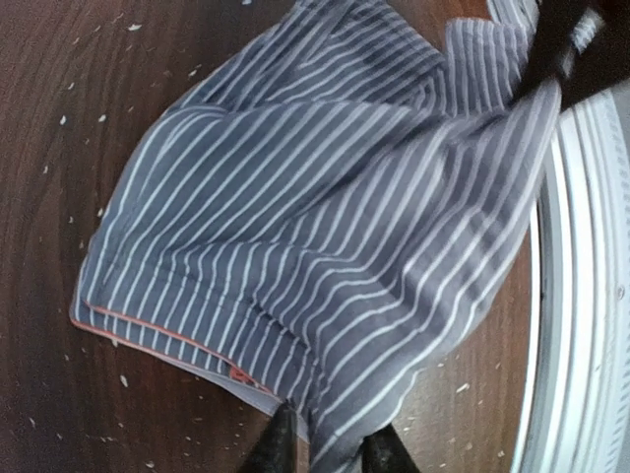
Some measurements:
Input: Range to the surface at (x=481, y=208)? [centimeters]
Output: Somewhere near 10.1 cm.
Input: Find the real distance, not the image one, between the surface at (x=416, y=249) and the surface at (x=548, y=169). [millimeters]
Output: Looks like 166 mm.
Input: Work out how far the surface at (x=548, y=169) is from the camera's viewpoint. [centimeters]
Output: Its depth is about 19.5 cm.
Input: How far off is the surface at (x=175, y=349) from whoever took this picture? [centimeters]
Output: Somewhere near 12.3 cm.
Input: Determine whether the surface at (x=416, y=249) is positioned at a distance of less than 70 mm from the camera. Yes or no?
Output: No
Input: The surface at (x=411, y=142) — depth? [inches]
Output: Maybe 4.7 in.
